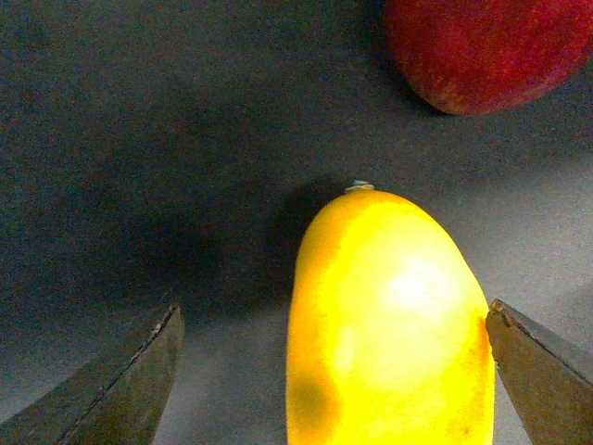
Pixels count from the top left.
If you spun the picture half a turn, which of the yellow mango seen at column 389, row 324 or the dark red fruit seen at column 482, row 47 would sit lower in the frame? the dark red fruit
If x increases rightward in the image, is the image x of the dark red fruit seen at column 482, row 47 minus the image x of the yellow mango seen at column 389, row 324 positive or negative? positive
If this image were projected onto a see-through screen, is the dark red fruit seen at column 482, row 47 on the right or left for viewers behind the screen? left
If a gradient fades the image to black at its top edge, which of the yellow mango seen at column 389, row 324 or the dark red fruit seen at column 482, row 47 would be dimmed more? the dark red fruit
